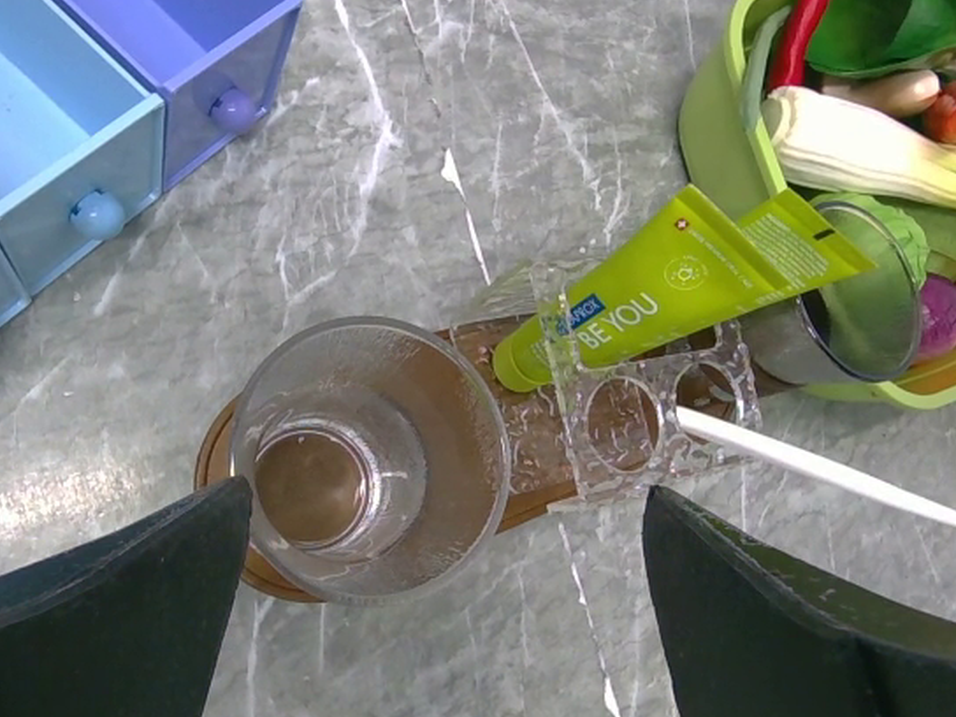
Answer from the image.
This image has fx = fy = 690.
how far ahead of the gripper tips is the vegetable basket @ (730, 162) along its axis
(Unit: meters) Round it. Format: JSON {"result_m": 0.30}
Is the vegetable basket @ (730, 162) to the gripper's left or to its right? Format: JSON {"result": "right"}
